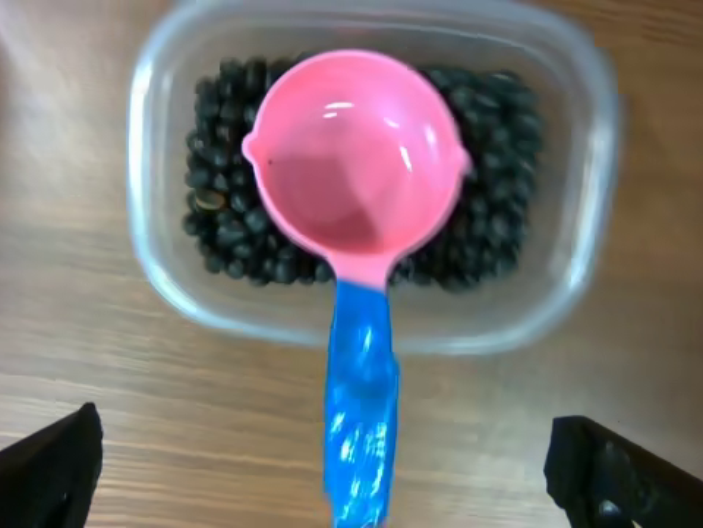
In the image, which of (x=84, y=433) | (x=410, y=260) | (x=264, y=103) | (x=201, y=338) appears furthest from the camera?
(x=201, y=338)

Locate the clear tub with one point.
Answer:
[154,191]

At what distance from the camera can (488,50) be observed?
6.60 inches

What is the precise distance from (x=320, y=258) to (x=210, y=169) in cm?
5.6

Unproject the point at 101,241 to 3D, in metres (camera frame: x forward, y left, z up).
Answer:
(0.234, 0.126, 0.011)

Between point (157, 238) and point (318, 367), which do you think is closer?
point (157, 238)

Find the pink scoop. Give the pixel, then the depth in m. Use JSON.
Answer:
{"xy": [359, 162], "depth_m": 0.181}

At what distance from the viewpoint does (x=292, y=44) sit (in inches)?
6.74

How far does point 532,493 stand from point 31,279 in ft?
0.968

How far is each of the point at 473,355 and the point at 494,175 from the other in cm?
10.2

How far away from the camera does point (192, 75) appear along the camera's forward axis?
0.549 ft

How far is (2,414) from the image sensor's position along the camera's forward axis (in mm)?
253

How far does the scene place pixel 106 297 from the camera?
9.47 inches

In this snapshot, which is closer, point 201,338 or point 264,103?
point 264,103

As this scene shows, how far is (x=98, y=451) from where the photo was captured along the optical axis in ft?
0.304

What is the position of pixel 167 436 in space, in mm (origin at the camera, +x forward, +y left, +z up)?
(258, 102, -95)

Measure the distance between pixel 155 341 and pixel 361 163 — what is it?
0.484 ft

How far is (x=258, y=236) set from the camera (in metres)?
0.189

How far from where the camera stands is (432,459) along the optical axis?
10.40 inches
